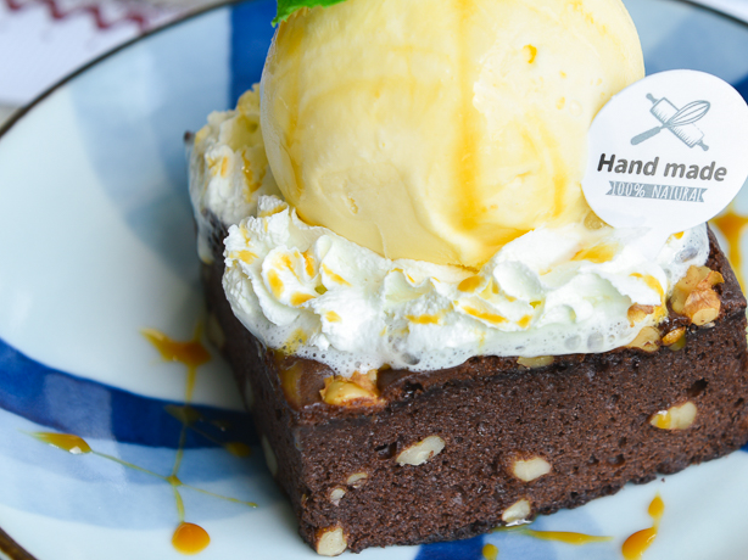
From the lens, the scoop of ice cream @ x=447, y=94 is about 27.5 cm away.
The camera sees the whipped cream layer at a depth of 28.2 cm.
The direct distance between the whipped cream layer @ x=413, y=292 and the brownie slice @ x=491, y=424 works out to 2.6 cm.
